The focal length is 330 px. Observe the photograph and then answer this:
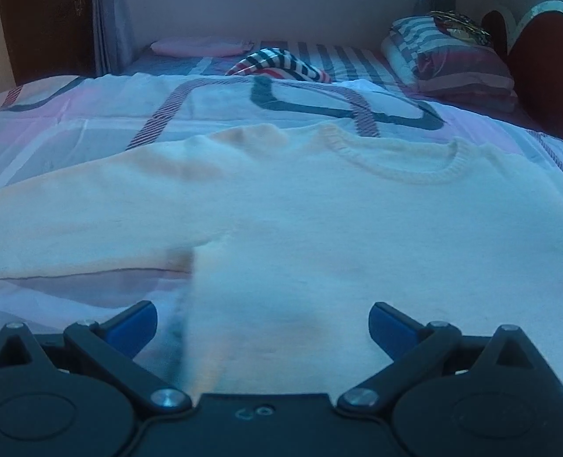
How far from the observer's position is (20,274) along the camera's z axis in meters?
0.167

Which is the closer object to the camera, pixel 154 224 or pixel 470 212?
pixel 154 224

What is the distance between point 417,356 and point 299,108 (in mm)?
334

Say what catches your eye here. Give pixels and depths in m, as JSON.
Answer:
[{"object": "bed", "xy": [54, 122], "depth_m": 0.321}]

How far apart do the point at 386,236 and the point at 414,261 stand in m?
0.027

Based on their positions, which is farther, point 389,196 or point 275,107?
point 275,107

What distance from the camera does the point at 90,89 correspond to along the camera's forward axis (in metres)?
0.397

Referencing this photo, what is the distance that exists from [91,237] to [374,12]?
1.883 m

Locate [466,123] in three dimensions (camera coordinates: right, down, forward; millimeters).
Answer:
(259, -145, 383)

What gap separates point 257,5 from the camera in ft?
4.869

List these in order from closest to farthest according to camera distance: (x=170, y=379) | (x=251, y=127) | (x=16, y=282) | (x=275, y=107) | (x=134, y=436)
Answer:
(x=134, y=436) → (x=170, y=379) → (x=16, y=282) → (x=251, y=127) → (x=275, y=107)

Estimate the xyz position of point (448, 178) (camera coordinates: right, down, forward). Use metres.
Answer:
(0.160, -0.048, 0.280)

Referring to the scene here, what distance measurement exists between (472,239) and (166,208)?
0.231 metres

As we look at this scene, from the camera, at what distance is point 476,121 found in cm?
39.3

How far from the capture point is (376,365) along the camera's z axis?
150mm

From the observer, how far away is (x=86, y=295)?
16.8cm

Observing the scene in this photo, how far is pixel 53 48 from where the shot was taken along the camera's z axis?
1.511 meters

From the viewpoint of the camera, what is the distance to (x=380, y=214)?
0.233m
